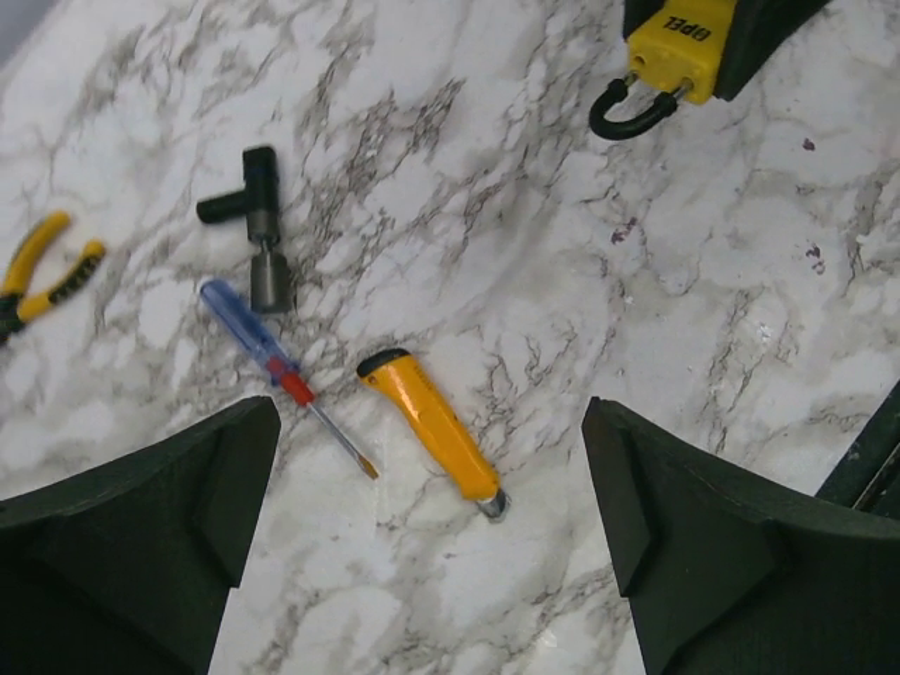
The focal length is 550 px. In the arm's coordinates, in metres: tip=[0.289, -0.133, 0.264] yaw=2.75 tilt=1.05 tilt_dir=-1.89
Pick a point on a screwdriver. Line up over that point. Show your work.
Screwdriver: pixel (217, 294)
Where the gripper would land: (490, 431)
Gap right in the picture ~ -0.198 m
Gap up in the picture ~ 0.099 m
Picture right, in the arm's axes = (cos(yaw), sin(yaw)) = (cos(2.75), sin(2.75)) = (-0.924, 0.382)
Picture up, in the arm's axes = (-sin(yaw), cos(yaw)) = (-0.382, -0.924)
Move = gap right * picture right + gap up * picture up = -0.198 * (-0.924, 0.382) + 0.099 * (-0.382, -0.924) = (0.145, -0.167) m
Goal = tip + move = (0.289, -0.133) + (0.145, -0.167) = (0.434, -0.300) m
Length of the move = sqrt(0.145**2 + (-0.167)**2) = 0.221 m
Lined up before the move (within 0.02 m)? 0.221 >= 0.02, so no
